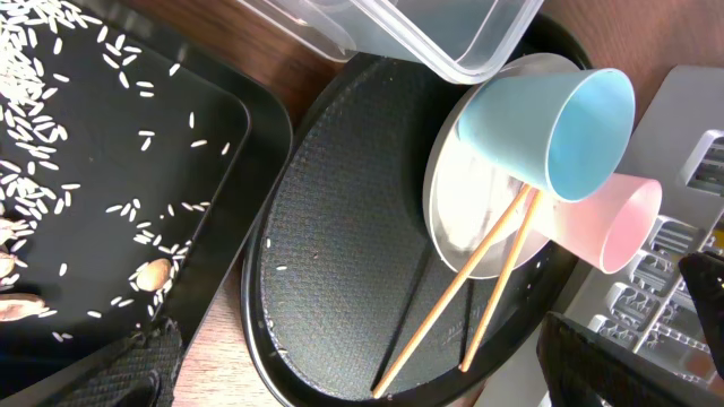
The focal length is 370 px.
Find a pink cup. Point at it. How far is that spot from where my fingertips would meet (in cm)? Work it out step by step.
Where the fingertips would meet: at (359, 334), depth ≈ 9.5 cm
Pink cup: at (600, 226), depth ≈ 26.0 cm
Forward = object depth − fingertip depth = 26.0 − 9.5 = 16.5 cm
Right of the fingertips ≈ 17.0 cm
Down from the fingertips ≈ -1.8 cm
Total distance = √(forward² + right² + down²) = √(16.5² + 17.0² + (-1.8)²) = 23.8 cm
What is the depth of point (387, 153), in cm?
25.0
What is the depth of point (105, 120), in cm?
16.5
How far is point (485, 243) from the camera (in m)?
0.29
